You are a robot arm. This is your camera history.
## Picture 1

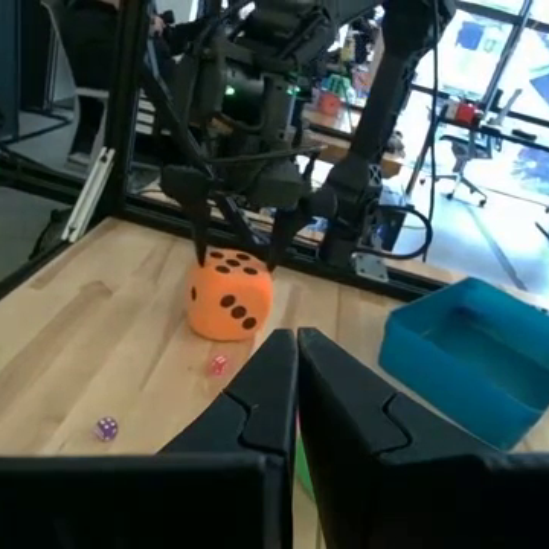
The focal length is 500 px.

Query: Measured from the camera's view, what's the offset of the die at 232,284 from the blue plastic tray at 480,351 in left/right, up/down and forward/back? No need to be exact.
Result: left: 33 cm / up: 10 cm / back: 16 cm
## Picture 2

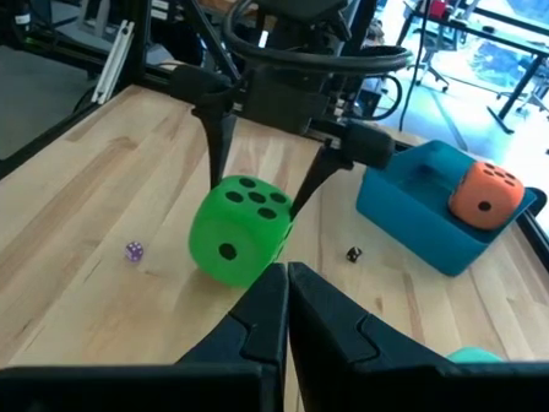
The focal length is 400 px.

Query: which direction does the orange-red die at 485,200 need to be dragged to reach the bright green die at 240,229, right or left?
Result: left
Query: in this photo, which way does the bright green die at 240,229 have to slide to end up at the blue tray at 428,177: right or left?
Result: right
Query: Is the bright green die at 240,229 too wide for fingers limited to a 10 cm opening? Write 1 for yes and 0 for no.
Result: 0
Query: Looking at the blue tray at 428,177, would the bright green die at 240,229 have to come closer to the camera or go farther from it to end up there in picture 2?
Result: farther
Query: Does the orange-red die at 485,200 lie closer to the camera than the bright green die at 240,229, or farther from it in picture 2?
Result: farther
